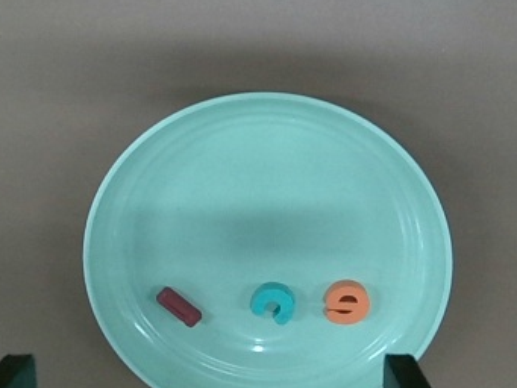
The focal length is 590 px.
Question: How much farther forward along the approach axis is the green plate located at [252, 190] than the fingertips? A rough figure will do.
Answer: 16 centimetres

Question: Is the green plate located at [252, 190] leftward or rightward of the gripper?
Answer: right

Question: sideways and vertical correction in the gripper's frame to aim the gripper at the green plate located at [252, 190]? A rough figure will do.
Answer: right by 1 centimetre, up by 2 centimetres

